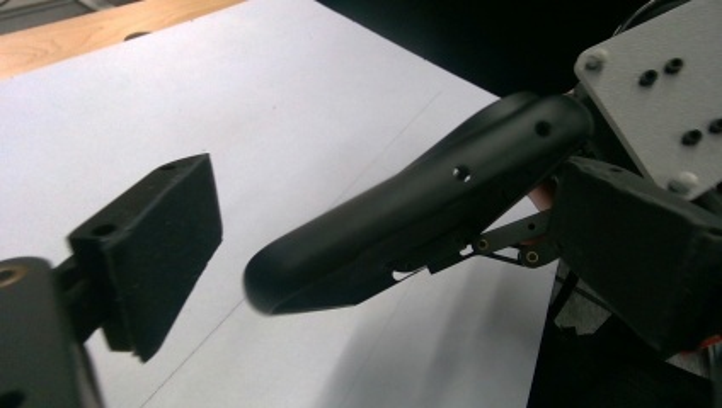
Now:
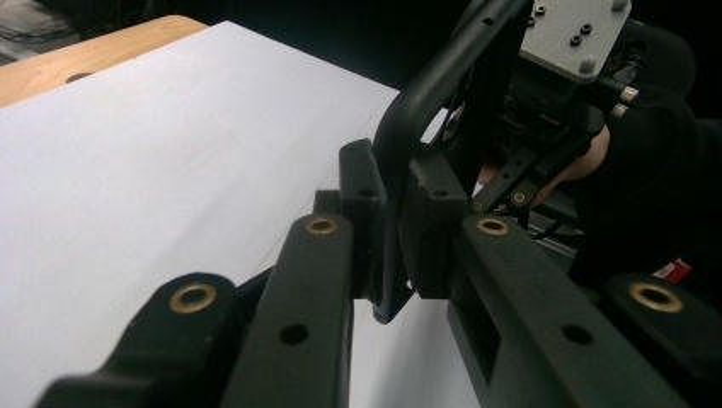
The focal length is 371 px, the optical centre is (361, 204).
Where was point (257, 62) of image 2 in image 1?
[315, 34]
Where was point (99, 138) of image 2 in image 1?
[144, 101]
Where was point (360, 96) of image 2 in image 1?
[419, 80]
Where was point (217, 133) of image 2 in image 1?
[261, 107]
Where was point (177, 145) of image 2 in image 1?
[220, 116]
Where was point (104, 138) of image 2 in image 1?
[149, 102]
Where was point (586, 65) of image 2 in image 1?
moved
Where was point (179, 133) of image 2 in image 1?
[223, 103]
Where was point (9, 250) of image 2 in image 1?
[42, 209]
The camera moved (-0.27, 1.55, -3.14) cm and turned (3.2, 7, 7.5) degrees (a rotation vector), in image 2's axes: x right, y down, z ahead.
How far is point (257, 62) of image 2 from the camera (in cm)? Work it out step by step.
In image 1: (315, 34)
Lens distortion: small
With the camera's turn undone = (315, 34) rotated by (-3.2, -7, -7.5) degrees = (249, 65)
Parallax in x = 249 - 257 = -8 px, too small to triangulate
Estimated depth ≈ 53.5 cm
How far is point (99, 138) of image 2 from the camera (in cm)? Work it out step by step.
In image 1: (144, 101)
Lens distortion: small
With the camera's turn undone = (144, 101) rotated by (-3.2, -7, -7.5) degrees = (70, 149)
Parallax in x = 70 - 99 = -29 px
Pixels from centre = 70 - 361 = -291 px
Depth = (focal length × move right - pixels from centre × move ahead) / parallax = (371 × (-0.27) - (-291) × (-3.14)) / (-29) = (-100.17 - 913.74) / (-29) = -1013.91 / (-29) = 35.0 cm
